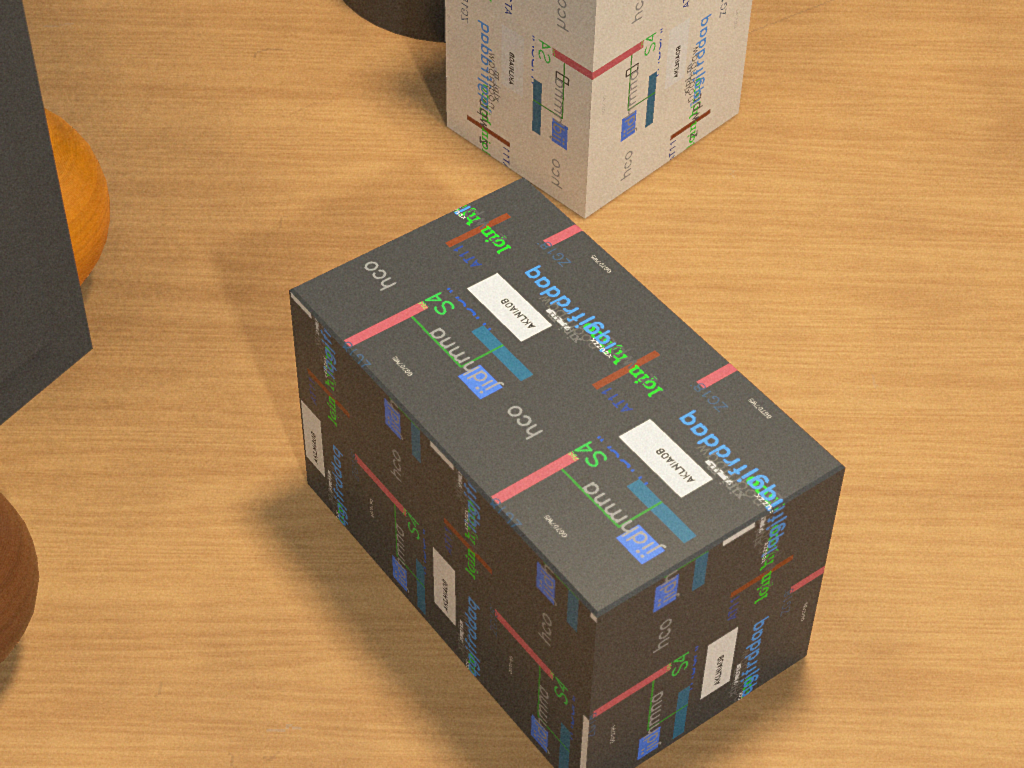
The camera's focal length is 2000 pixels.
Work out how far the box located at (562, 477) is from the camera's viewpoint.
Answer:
Around 43.8 cm
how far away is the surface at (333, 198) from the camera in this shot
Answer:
Around 60.9 cm
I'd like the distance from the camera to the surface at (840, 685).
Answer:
Around 49.0 cm
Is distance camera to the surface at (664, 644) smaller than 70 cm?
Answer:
Yes
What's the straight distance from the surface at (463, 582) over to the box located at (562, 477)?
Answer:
Around 4.5 cm
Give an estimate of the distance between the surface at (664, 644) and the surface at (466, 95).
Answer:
Around 23.1 cm
